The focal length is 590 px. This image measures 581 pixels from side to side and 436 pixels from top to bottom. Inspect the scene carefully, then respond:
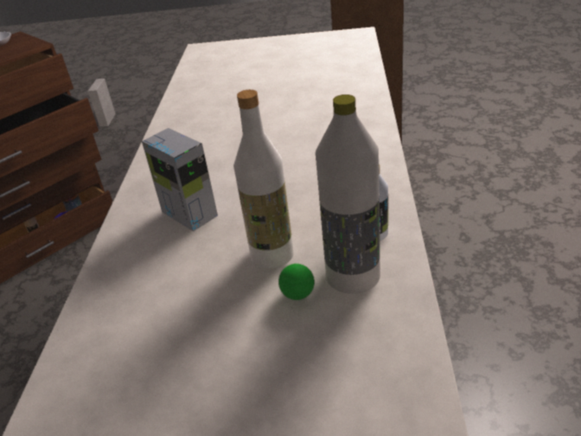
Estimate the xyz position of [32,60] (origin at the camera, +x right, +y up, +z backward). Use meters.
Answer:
(-1.100, 0.669, -2.481)

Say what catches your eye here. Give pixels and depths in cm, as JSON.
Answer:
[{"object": "bottle", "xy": [349, 200], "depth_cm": 81.2}, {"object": "box", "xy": [181, 177], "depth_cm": 102.1}, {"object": "ball", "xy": [296, 281], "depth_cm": 88.4}]

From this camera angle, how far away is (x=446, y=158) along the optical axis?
9.376 feet

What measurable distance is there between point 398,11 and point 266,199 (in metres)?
1.57

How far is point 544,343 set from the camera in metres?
1.92

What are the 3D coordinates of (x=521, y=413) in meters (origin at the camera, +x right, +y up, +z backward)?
(0.677, -0.573, -1.726)

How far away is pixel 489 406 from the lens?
1.76 m

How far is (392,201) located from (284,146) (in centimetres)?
31.7

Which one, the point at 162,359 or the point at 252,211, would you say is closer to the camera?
the point at 162,359

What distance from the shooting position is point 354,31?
1837 millimetres

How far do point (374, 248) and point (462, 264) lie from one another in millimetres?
1478

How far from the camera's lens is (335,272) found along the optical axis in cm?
90.7

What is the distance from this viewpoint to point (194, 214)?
1.08 meters

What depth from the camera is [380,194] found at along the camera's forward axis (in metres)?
0.96

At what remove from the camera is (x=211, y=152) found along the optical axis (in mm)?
1320

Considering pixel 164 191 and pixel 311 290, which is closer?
pixel 311 290

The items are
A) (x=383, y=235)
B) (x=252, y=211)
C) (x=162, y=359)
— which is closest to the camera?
(x=162, y=359)

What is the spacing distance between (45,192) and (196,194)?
1.70 meters
